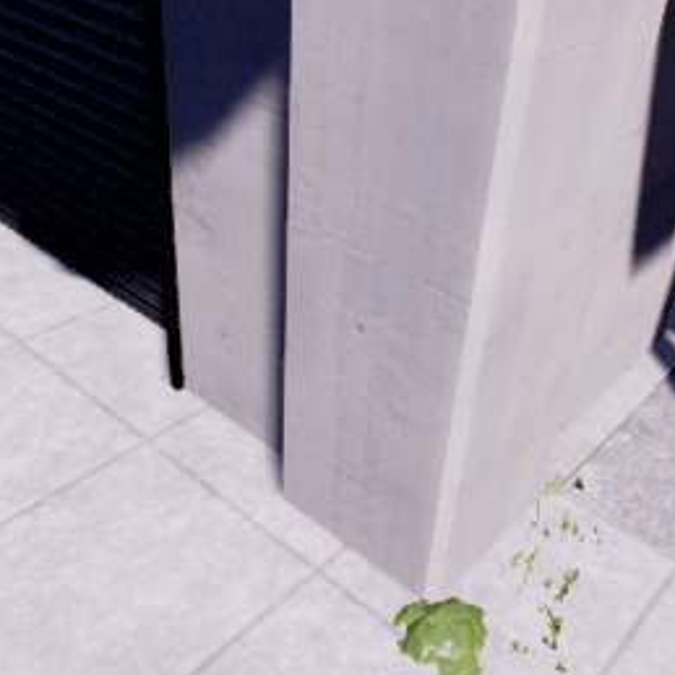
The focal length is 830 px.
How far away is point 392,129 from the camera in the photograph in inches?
110

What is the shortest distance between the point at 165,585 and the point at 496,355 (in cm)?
184

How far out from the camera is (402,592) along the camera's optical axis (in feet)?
12.5

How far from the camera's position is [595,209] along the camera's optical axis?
3.23m

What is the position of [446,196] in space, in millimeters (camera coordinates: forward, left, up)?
(2751, -378, 475)

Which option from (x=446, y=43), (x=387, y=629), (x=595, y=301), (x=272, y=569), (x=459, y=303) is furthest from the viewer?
(x=595, y=301)

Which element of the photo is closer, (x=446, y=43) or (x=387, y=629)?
(x=446, y=43)

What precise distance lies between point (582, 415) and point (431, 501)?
1.94 m

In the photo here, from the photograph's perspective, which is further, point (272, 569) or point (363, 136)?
point (272, 569)

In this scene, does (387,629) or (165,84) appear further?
(165,84)

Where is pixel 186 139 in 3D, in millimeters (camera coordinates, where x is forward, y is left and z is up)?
(3985, 691, 942)

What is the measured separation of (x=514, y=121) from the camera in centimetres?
249

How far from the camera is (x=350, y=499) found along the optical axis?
12.6ft

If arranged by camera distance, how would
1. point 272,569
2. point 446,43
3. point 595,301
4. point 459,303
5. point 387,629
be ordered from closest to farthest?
point 446,43, point 459,303, point 387,629, point 272,569, point 595,301

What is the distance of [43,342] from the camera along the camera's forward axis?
17.2ft

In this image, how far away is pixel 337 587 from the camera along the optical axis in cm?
382

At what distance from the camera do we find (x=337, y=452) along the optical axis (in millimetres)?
3778

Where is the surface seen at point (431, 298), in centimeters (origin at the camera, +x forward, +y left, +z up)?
(299, -35, 15)

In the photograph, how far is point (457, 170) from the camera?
268 cm

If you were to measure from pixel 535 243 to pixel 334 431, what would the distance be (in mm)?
1304

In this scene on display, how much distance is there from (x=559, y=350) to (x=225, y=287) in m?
1.69

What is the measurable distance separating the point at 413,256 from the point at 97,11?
267 centimetres

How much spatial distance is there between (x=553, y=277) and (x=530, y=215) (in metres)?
0.47
